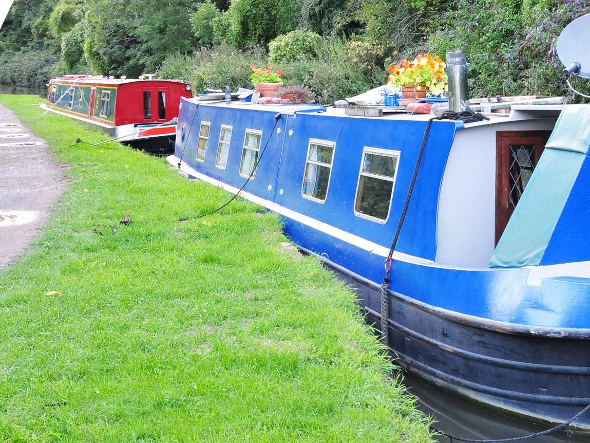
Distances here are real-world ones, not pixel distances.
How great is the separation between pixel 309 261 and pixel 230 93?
5.34 meters

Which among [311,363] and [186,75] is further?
[186,75]

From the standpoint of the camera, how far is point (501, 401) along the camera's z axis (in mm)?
5039

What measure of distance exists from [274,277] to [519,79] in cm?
996

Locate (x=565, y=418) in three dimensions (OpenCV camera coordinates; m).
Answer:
(1.69, 1.23, 4.75)

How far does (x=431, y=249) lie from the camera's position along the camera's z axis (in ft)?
18.4

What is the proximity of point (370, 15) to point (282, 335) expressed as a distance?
15.5 m

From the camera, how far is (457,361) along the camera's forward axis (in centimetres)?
528

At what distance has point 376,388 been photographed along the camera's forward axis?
4072mm

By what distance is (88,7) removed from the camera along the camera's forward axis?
3794 cm

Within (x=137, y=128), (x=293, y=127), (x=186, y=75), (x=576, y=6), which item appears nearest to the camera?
(x=293, y=127)

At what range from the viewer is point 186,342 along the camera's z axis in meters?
4.62

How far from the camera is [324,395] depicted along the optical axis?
3.89 metres

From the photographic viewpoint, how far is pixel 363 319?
5455 millimetres

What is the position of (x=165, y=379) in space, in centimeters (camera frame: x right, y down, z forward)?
(-69, 83, 402)

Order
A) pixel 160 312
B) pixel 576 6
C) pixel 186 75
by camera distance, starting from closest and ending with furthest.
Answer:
pixel 160 312 → pixel 576 6 → pixel 186 75

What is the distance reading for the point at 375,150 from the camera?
6412 millimetres

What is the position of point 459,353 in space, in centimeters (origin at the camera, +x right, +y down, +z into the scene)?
(113, 90, 522)

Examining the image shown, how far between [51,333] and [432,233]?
274cm

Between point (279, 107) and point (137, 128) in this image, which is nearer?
point (279, 107)

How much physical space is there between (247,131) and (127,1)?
1043 inches

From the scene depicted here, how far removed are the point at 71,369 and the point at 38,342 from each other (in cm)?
61
